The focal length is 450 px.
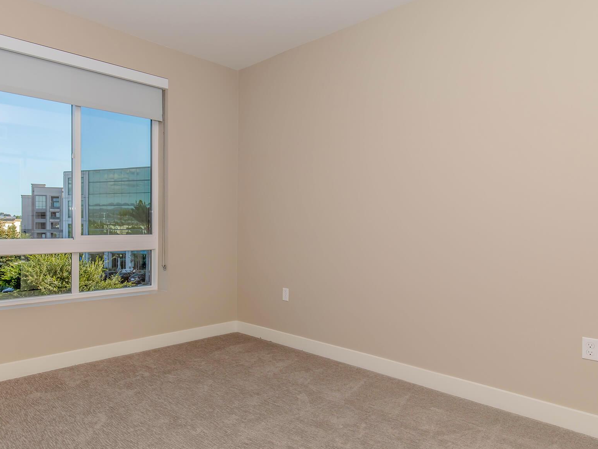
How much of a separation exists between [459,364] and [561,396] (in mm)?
546

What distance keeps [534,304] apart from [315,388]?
4.54ft

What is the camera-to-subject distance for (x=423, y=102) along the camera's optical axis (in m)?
3.14

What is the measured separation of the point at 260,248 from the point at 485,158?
6.93 ft

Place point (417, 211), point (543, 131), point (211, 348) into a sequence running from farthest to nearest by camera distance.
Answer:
point (211, 348) > point (417, 211) > point (543, 131)

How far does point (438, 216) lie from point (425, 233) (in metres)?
0.14

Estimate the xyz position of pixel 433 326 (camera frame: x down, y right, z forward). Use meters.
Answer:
(0.68, 0.88, 3.11)

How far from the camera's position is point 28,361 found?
2938 mm

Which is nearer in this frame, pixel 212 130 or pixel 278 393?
pixel 278 393

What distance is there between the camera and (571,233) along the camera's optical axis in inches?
102

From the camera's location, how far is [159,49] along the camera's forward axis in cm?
374

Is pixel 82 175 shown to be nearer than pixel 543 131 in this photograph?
No

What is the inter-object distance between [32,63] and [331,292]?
2.80 metres

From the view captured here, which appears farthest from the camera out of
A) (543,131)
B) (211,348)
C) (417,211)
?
(211,348)

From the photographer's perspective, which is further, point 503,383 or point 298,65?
point 298,65

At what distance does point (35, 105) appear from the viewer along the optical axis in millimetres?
3068

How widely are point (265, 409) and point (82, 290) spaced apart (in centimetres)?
179

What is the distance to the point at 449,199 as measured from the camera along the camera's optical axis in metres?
3.03

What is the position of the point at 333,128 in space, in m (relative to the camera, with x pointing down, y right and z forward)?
(-0.77, 0.26, 3.65)

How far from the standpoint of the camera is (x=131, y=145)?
3695 millimetres

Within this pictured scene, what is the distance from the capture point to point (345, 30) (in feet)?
11.7

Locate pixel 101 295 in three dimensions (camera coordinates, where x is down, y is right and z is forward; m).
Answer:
(0.56, -1.57, 3.40)

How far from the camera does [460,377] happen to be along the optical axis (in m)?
2.99
